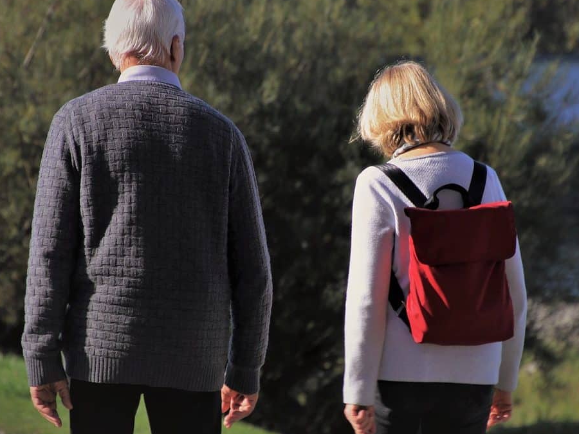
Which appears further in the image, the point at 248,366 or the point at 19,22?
the point at 19,22

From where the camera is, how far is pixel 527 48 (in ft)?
75.8

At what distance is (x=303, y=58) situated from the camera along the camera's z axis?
22.3 metres

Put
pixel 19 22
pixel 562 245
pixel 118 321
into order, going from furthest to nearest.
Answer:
pixel 562 245, pixel 19 22, pixel 118 321

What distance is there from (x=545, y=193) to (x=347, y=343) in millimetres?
17828

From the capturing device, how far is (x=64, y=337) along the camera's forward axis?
4.96 m

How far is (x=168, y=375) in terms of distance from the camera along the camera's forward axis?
4.89 metres

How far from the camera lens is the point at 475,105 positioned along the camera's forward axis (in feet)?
71.0

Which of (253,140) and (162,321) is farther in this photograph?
(253,140)

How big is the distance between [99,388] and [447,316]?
96 centimetres

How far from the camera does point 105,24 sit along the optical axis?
5475 mm

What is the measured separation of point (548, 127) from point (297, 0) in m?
3.59

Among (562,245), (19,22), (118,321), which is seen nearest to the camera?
(118,321)

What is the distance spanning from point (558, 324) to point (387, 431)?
19.4 m

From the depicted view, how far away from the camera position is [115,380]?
15.8 feet

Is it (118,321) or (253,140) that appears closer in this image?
(118,321)

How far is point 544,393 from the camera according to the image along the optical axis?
83.8ft

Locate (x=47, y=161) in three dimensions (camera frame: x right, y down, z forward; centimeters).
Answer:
(-64, -15, 494)

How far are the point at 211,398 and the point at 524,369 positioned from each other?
23.2 m

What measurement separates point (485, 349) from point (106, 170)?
123 cm

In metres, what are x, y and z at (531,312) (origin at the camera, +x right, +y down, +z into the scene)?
(3.09, 1.21, 24.02)

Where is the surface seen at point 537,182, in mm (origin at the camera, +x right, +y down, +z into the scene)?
(2981, -410, 22630)

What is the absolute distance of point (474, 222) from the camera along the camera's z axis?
5169 millimetres
